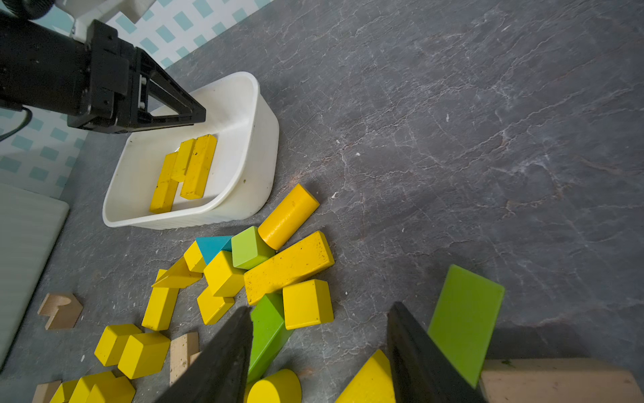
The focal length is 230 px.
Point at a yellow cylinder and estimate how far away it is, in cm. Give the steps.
Position in the image: (298, 205)
Endpoints: (265, 242), (309, 193)
Size in the image = √((309 − 265)² + (242 − 193)²) = 66 px
Real size ≈ 6.1 cm
Distance = focal length × real size ÷ size in the image = 230 × 6.1 ÷ 66 = 21.3 cm
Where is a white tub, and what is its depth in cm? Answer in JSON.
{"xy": [240, 116], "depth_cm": 32.5}
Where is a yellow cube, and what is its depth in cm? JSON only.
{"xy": [115, 336], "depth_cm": 25.6}
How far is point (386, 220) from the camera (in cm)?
20.0
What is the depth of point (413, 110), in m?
0.226
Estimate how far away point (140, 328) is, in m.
0.284
